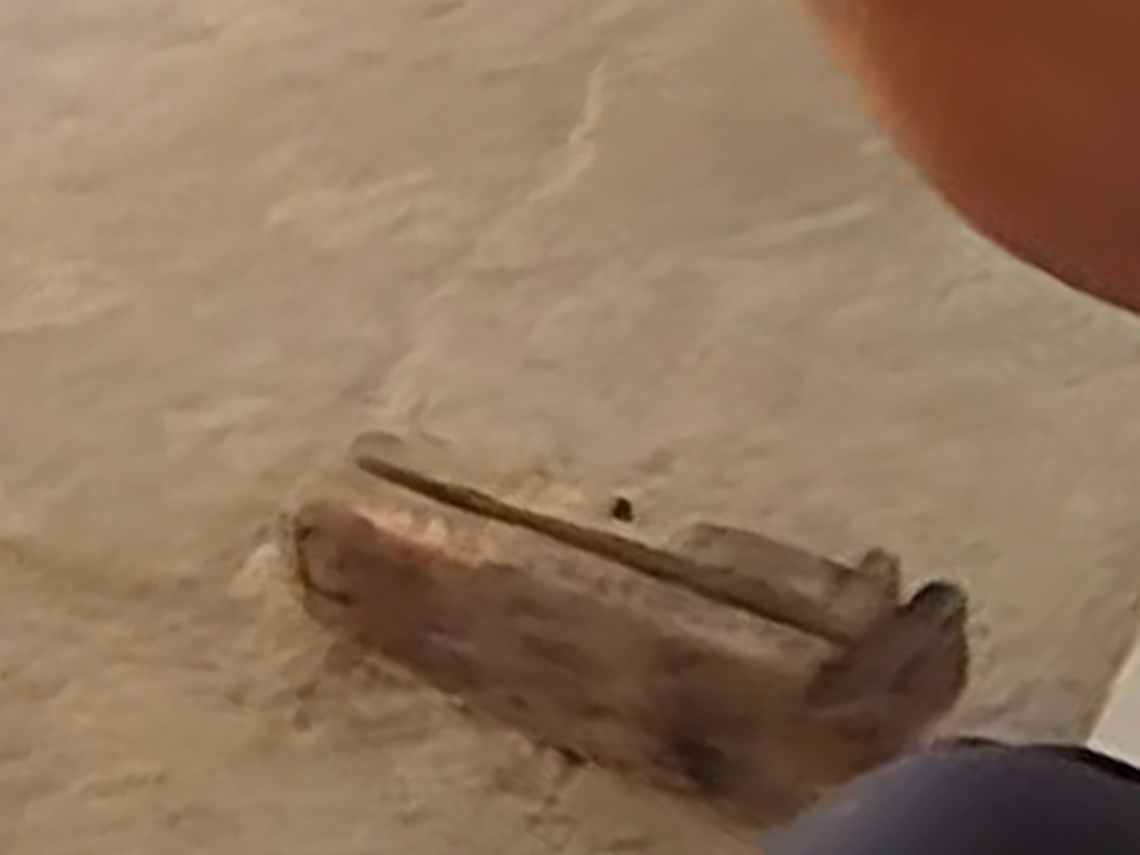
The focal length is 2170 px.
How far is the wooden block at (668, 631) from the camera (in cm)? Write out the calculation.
Edge pixels: (286, 545), (961, 700)
Physical size ≈ 33.5 cm
Size in pixels = √((961 − 286)² + (700 − 545)²) = 693 px
Distance from the camera = focal length × physical size / size in pixels = 2170 × 33.5 / 693 = 104.9 cm
